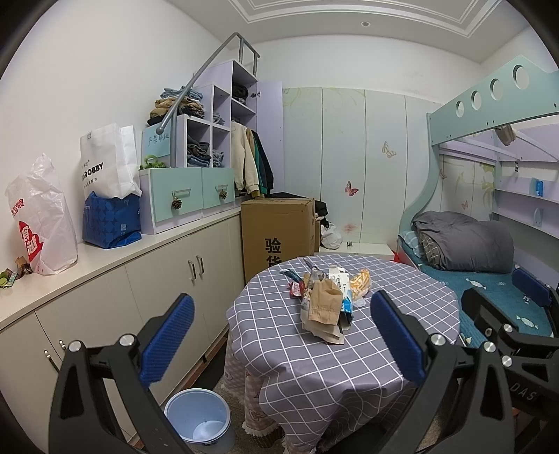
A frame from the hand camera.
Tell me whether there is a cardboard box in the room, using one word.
Yes
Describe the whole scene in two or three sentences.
A tall white room has a long counter with closed cupboards on the left, holding plastic bags and shelves of folded clothes. In the middle, a table with a checked cloth holds a paper bag and other items, with a large cardboard box behind it. On the right is a bunk-like frame with a dark grey cushion or bag on a teal surface, and black and blue gripper parts fill the lower foreground.
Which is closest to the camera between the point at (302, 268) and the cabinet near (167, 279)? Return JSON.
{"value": "point at (302, 268)"}
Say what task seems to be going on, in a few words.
Unclear; possibly tidying a room
